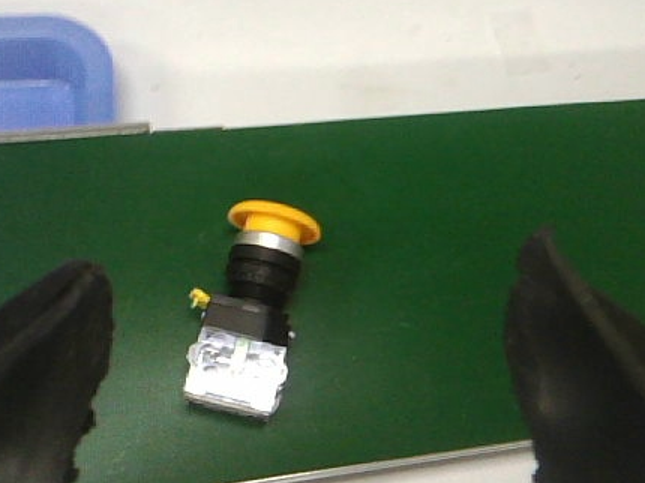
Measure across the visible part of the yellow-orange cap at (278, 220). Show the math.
Real span ≈ 3.7 cm
Endpoints: (232, 209), (319, 230)
Apparent span = √((319 − 232)² + (230 − 209)²) = 89 px
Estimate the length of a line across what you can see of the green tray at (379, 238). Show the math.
Real span ≈ 14.3 cm
Endpoints: (370, 120), (396, 456)
Apparent span = √((396 − 370)² + (456 − 120)²) = 337 px
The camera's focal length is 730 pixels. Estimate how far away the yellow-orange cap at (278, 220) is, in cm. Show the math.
Distance = focal length × real span / apparent span = 730 × 3.7 / 89 = 30.3 cm
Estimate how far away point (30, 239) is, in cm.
30.1
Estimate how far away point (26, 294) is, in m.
0.097
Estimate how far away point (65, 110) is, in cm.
39.0
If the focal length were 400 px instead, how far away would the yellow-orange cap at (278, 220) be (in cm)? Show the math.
Distance = focal length × real span / apparent span = 400 × 3.7 / 89 = 16.6 cm
